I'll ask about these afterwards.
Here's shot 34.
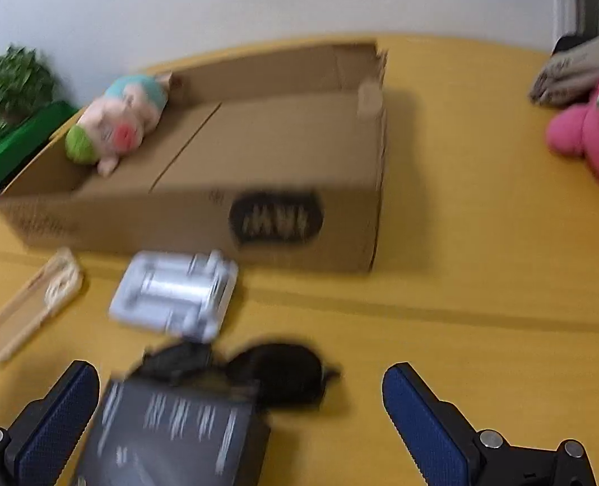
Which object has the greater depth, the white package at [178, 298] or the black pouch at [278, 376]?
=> the white package
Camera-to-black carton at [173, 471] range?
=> approx. 140 mm
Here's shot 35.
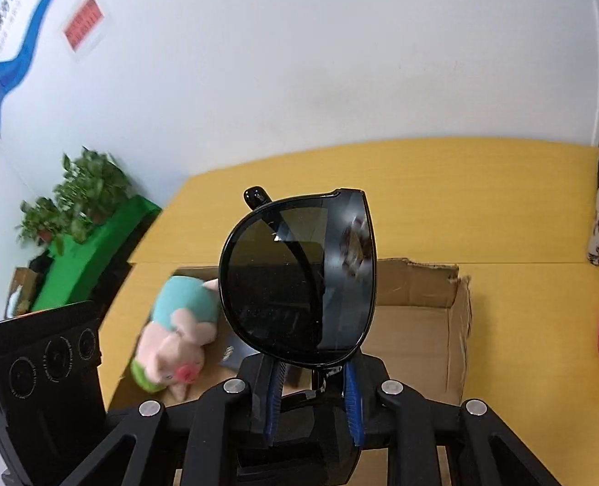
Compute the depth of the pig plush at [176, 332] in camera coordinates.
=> approx. 360 mm
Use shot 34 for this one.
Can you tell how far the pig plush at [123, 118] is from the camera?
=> approx. 416 mm
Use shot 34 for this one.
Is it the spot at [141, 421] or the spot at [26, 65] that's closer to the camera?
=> the spot at [141, 421]
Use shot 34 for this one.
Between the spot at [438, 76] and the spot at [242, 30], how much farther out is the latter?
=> approx. 328 mm
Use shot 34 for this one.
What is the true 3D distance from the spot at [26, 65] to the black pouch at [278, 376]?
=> approx. 1365 mm
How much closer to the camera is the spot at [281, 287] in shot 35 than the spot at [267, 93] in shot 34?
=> 410 mm
